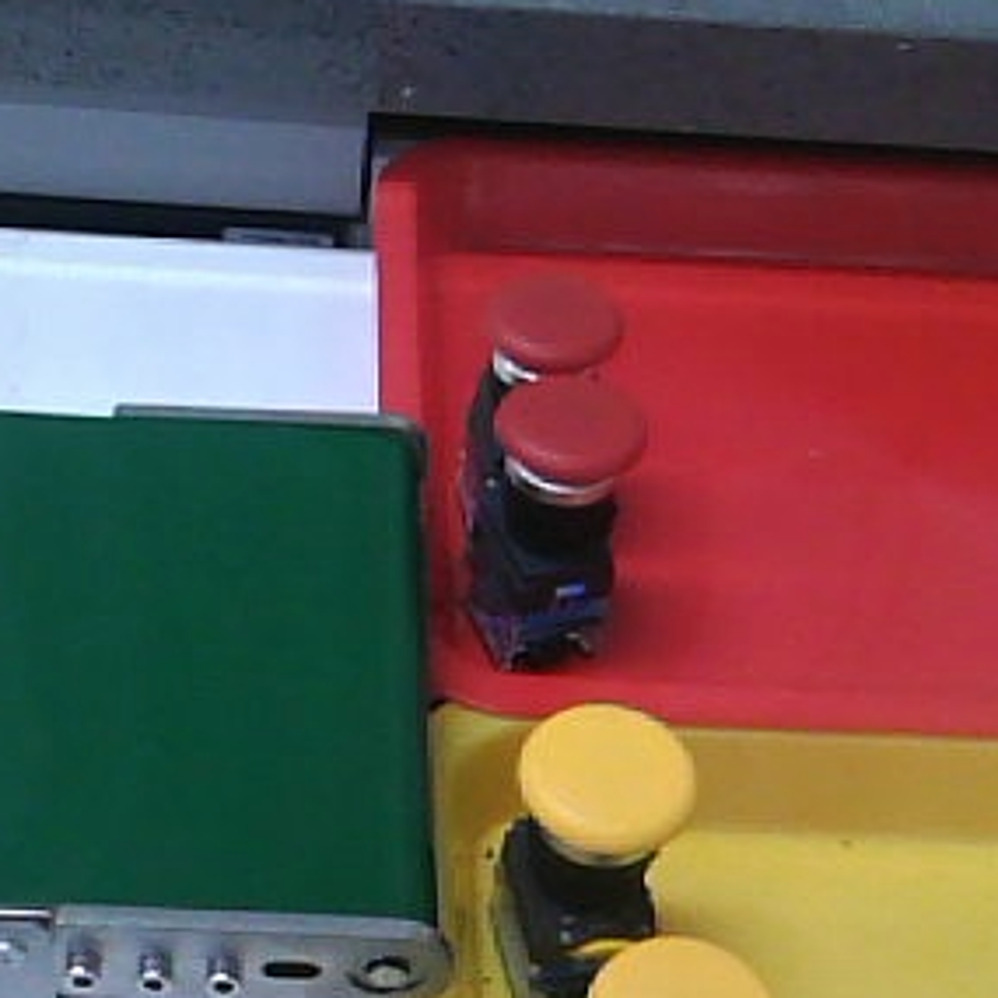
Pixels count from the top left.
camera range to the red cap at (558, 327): 18 inches
